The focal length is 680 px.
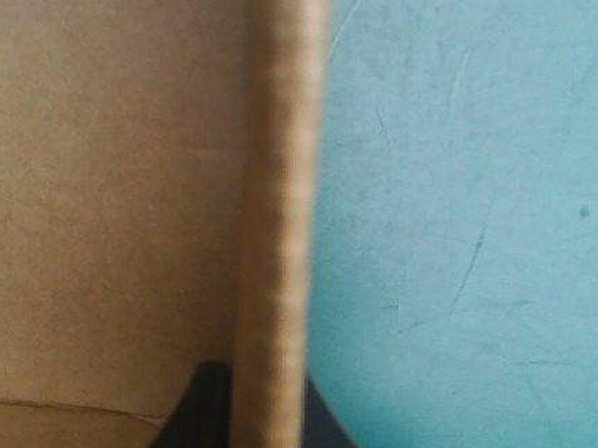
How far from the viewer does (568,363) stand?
0.249 m

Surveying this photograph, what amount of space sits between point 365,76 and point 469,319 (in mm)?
93

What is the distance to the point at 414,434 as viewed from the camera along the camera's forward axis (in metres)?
0.247

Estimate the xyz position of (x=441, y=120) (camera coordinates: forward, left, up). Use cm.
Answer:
(24.6, -5.0, 3.6)

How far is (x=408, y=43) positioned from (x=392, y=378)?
0.119 metres

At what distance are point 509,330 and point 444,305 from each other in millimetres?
24

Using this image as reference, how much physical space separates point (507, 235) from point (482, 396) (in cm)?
5.8

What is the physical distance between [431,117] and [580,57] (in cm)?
5.5

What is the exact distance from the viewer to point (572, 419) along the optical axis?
24.9 centimetres

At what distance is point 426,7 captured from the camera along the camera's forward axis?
0.245 meters

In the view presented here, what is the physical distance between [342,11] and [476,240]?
9.4 centimetres

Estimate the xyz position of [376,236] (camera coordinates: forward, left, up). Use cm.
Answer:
(24.5, -2.8, -0.4)

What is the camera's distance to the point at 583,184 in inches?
9.79

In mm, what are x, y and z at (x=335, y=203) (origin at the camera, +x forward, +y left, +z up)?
(245, -13, 7)

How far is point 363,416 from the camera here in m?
0.246

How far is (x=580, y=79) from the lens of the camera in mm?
248

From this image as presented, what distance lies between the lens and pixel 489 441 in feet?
0.814

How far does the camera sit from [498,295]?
0.248 meters
